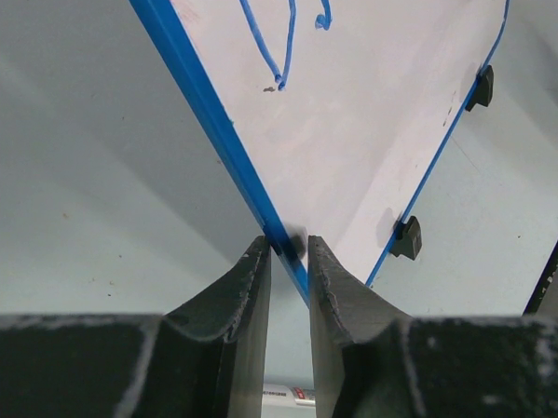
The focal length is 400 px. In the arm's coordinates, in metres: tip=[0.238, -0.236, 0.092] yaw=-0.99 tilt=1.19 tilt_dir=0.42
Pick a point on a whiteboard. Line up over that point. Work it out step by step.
Whiteboard: at (325, 63)
Spot straight below the gripper: (290, 246)
Error right in the picture ≈ -0.001 m
Error up in the picture ≈ 0.055 m
Picture right, in the arm's axes = (cos(yaw), sin(yaw)) = (cos(-0.99), sin(-0.99)) = (0.549, -0.836)
Picture up, in the arm's axes = (-sin(yaw), cos(yaw)) = (0.836, 0.549)
Move = error right * picture right + error up * picture up = -0.001 * (0.549, -0.836) + 0.055 * (0.836, 0.549) = (0.045, 0.031) m
Goal = tip + move = (0.238, -0.236) + (0.045, 0.031) = (0.283, -0.205) m
Distance to move = sqrt(0.045^2 + 0.031^2) = 0.055 m
Lined up already (within 0.02 m)? 0.055 >= 0.02, so no
